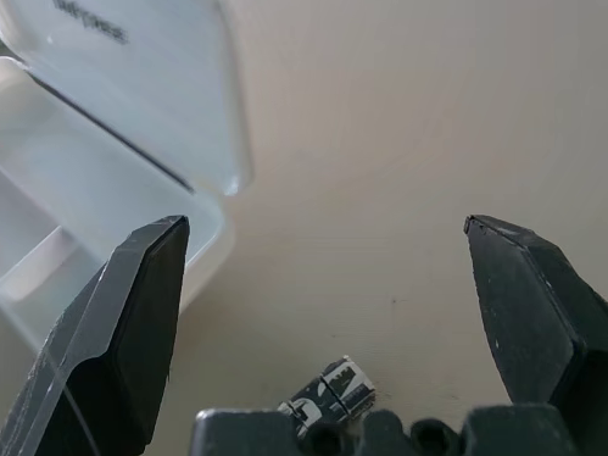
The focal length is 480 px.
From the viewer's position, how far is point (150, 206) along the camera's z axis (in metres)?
0.239

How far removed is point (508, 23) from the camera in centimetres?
32.1

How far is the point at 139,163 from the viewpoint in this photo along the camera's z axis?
0.839ft

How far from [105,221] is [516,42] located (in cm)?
27.3

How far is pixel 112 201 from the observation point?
0.800 feet

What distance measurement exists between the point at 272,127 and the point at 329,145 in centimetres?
3.8

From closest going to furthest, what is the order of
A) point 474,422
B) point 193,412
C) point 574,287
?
point 474,422
point 574,287
point 193,412

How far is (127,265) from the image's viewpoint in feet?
0.301

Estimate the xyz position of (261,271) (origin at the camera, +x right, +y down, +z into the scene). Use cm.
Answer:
(-1.9, 1.9, 21.9)

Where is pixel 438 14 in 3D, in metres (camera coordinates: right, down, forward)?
(0.095, -0.152, 0.336)

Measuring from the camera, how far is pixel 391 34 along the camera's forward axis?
325mm

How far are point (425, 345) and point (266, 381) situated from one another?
0.209 ft

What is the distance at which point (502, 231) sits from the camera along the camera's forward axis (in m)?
0.111

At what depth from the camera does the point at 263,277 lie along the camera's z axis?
8.53 inches

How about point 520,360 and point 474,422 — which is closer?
point 474,422

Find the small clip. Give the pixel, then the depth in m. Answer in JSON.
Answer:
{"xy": [328, 387], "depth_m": 0.178}

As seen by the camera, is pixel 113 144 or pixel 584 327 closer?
pixel 584 327

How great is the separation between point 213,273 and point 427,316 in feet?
0.311
